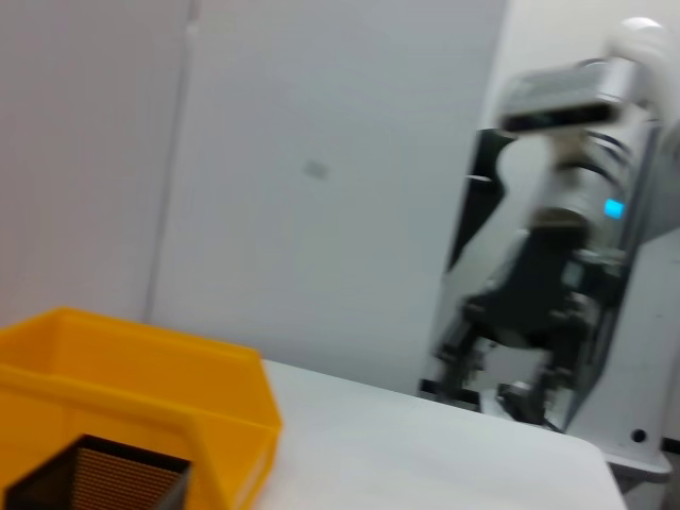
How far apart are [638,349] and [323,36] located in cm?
158.2

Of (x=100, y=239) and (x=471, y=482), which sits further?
(x=100, y=239)

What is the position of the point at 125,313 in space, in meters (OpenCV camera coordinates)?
(-0.272, 0.074, 0.854)

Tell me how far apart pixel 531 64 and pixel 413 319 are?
190.3 centimetres

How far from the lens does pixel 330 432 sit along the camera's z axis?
69.5 cm

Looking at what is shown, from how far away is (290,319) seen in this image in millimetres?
918

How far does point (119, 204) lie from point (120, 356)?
0.271 metres

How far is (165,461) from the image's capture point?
14.95 inches

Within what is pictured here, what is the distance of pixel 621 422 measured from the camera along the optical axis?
204.3cm

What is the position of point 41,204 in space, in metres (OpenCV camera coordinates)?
(-0.272, -0.050, 0.611)

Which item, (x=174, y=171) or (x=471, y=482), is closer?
(x=471, y=482)

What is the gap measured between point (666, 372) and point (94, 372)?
1898 mm

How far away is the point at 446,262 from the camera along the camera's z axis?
0.886 metres

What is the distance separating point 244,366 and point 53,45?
1.075ft

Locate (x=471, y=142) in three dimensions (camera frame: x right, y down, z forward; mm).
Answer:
(181, -151, 850)

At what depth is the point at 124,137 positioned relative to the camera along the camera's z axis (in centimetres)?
75.1

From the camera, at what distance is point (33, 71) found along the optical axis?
21.75 inches

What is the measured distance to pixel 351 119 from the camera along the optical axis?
2.840 feet

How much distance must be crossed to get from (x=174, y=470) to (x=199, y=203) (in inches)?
22.59

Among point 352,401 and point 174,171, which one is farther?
point 174,171

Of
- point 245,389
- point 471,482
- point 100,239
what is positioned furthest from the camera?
point 100,239

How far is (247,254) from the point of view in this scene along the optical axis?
0.912 metres

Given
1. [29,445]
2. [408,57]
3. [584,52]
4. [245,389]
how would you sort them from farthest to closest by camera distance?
[584,52]
[408,57]
[245,389]
[29,445]
